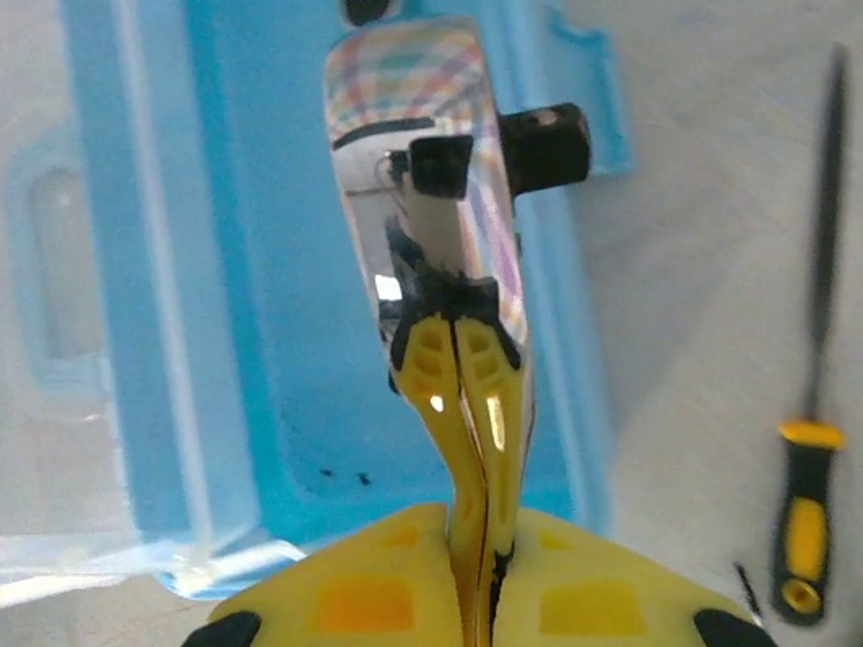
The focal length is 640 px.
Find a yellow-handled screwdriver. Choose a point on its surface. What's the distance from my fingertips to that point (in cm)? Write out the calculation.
Where the fingertips would meet: pixel (475, 543), depth ≈ 9.3 cm
Yellow-handled screwdriver: pixel (803, 524), depth ≈ 18.6 cm
Forward = object depth - fingertip depth = 18.6 - 9.3 = 9.3 cm
Right of the fingertips ≈ 9.8 cm
Down from the fingertips ≈ 3.0 cm
Distance = sqrt(forward^2 + right^2 + down^2) = sqrt(9.3^2 + 9.8^2 + 3.0^2) = 13.8 cm
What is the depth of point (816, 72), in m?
0.195
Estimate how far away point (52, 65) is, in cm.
31.5
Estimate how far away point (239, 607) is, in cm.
6.4
